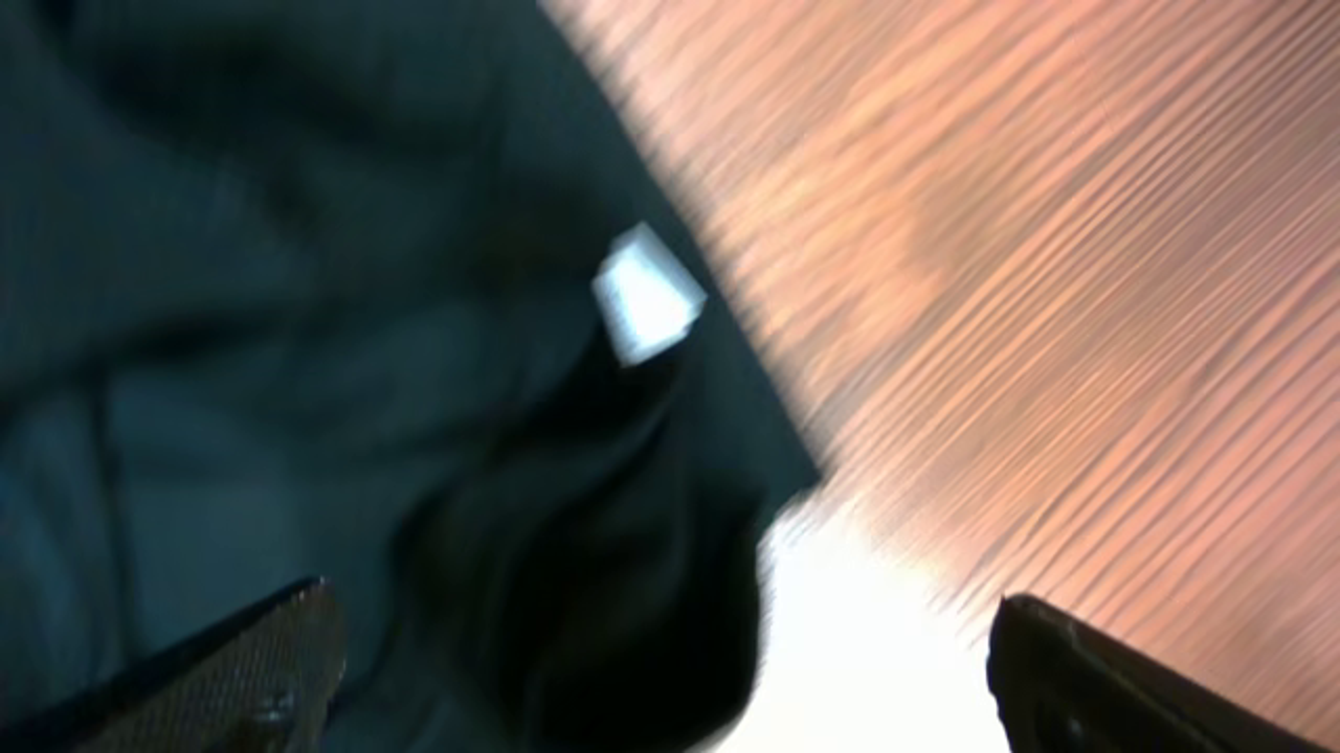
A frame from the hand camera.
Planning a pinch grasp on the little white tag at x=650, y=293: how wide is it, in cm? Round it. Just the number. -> 3
